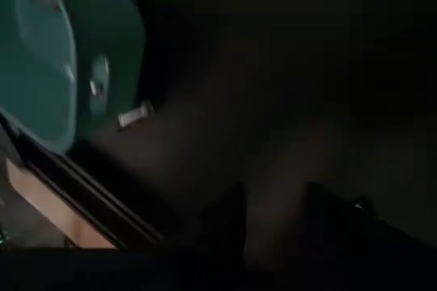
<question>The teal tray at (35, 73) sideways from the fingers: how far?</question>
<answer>Left: 191mm</answer>
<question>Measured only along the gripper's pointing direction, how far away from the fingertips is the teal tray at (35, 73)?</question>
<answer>132mm</answer>
